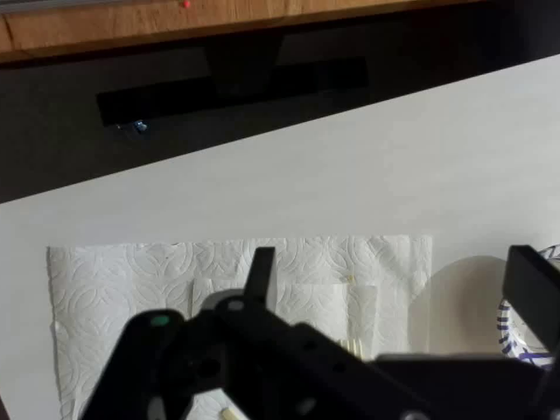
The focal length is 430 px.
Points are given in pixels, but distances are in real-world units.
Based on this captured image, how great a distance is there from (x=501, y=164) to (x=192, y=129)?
2.871 feet

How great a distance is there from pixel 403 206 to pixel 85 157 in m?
0.96

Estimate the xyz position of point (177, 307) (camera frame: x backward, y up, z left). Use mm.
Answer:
(-410, -91, 96)

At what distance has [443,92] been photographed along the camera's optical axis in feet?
1.37

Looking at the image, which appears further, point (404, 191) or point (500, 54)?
point (500, 54)

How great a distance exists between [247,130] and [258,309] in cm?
107.9

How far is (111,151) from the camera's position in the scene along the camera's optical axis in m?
1.15

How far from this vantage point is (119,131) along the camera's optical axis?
1143mm

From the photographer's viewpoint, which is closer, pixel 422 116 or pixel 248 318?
pixel 248 318

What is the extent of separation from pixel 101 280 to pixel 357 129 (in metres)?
0.28

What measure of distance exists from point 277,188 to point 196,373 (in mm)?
302

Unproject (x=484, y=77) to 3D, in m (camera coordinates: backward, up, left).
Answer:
(-0.422, 0.135, -0.208)

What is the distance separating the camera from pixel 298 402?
0.313 feet

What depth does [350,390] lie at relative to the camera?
0.250 feet

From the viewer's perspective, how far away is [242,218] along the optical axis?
408 mm

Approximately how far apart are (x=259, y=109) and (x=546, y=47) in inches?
33.81

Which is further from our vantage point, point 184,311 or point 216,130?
point 216,130

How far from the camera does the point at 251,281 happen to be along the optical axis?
13.1 cm

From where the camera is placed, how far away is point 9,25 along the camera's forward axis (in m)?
0.38

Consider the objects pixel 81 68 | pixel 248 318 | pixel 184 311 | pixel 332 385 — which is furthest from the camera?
pixel 81 68

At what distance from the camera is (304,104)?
1.17m

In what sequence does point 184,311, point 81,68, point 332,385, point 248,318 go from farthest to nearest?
point 81,68 → point 184,311 → point 248,318 → point 332,385

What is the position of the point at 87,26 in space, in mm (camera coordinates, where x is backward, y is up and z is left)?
(-387, 160, 167)
